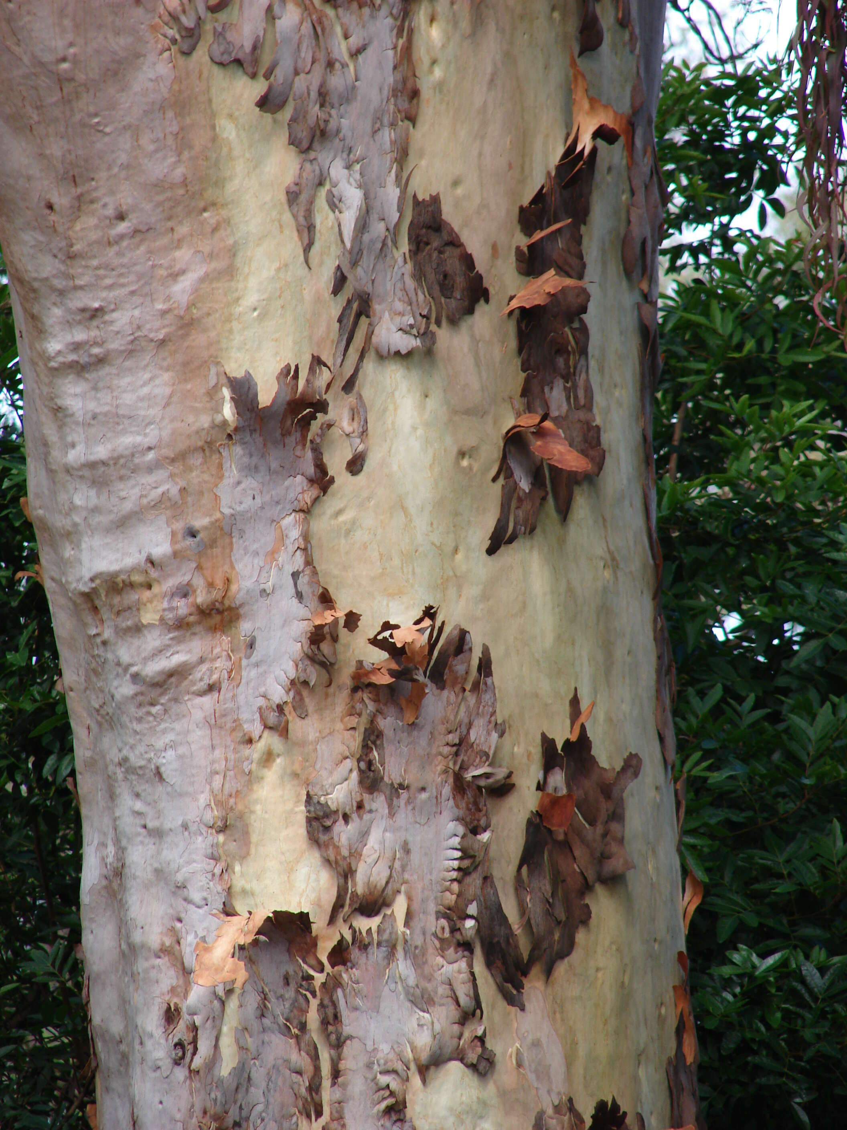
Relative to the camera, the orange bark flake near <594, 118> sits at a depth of 110.0 cm.
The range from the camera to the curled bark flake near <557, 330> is 108.7 cm.
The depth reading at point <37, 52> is 107.1 cm.
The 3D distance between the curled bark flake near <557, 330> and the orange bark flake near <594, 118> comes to 19.5 cm.
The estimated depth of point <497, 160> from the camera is 106.8 cm.
